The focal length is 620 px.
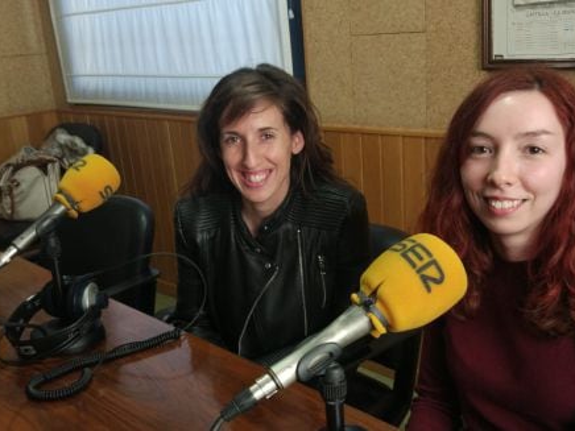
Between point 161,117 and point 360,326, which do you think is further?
point 161,117

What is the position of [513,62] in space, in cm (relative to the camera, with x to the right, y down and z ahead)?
(76, -51, 205)

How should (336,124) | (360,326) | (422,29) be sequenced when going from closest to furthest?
(360,326), (422,29), (336,124)

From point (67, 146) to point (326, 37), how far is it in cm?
191

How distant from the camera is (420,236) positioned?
0.85m

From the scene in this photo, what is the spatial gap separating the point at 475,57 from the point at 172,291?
7.90ft

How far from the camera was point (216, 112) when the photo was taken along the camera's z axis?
5.35 ft

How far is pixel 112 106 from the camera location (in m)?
3.85

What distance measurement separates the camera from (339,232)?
1.61 m

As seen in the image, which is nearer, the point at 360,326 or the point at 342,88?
the point at 360,326

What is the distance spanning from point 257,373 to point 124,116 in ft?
9.17

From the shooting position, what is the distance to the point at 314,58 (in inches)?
105

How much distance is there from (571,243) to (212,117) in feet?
3.15

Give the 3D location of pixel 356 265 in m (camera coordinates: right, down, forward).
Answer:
(0.18, 0.13, 1.60)

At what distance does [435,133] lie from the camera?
91.8 inches

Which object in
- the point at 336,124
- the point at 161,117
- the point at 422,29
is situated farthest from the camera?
the point at 161,117

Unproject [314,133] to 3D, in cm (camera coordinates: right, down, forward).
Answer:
(7, -22, 171)

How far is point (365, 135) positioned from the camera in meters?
2.58

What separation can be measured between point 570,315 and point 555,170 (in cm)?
25

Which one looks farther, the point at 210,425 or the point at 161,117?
the point at 161,117

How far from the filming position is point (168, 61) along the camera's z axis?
3.37 m

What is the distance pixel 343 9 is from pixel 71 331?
1720 millimetres

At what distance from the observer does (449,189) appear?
3.93ft
